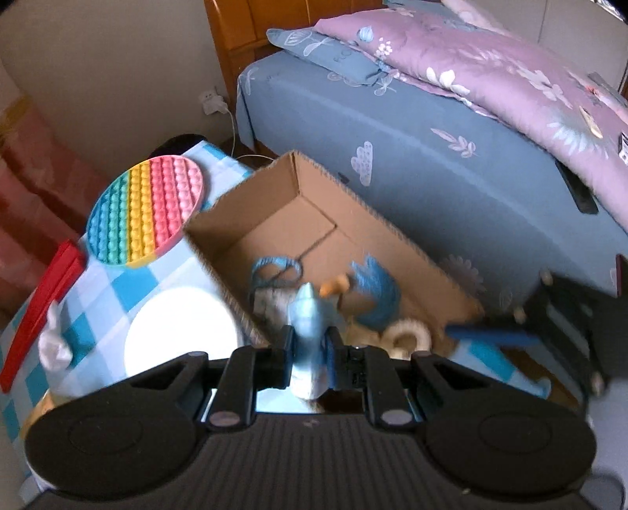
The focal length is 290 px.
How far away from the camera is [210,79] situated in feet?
3.10

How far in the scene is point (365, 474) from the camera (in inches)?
1.71

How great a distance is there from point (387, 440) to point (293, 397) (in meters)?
0.20

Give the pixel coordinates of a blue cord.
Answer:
(276,270)

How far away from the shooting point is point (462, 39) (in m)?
0.61

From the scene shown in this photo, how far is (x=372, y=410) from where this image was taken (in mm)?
63

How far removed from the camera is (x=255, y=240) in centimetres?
30.9

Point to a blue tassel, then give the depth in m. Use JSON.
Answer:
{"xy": [376, 290], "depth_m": 0.268}

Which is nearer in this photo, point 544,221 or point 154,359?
point 154,359

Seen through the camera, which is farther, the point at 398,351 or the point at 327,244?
the point at 327,244

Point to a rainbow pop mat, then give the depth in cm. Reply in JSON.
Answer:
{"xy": [145, 209], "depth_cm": 35.0}

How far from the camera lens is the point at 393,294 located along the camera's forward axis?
26.3cm

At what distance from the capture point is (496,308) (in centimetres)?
62.2

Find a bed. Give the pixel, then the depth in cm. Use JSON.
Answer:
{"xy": [431, 156], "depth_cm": 54.1}

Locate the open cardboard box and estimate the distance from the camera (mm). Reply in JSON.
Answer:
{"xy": [314, 184], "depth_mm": 289}

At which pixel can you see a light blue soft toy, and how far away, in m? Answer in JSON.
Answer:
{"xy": [309, 325], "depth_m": 0.134}

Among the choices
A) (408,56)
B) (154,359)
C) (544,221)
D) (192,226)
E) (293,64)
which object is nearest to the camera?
(154,359)

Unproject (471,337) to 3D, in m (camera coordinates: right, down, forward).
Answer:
(0.093, 0.043, 0.149)

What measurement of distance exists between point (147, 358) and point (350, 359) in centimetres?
16.8

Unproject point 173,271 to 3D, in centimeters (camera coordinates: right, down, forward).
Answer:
(-15.8, 0.9, 31.0)

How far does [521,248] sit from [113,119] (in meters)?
1.25

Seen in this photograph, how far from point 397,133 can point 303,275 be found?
0.46m

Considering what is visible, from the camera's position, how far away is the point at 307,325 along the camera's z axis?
0.439ft
